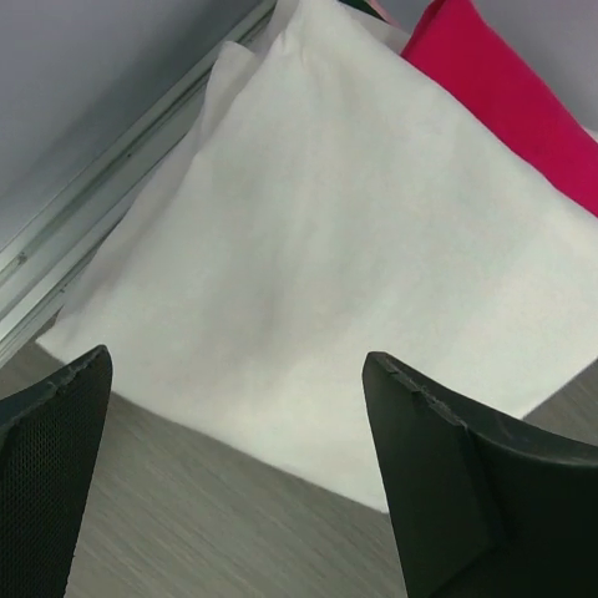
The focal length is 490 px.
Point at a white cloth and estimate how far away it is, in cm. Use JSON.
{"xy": [346, 218], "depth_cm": 25.7}
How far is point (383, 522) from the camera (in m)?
0.39
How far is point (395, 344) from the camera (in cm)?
26.1
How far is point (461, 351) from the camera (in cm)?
26.6
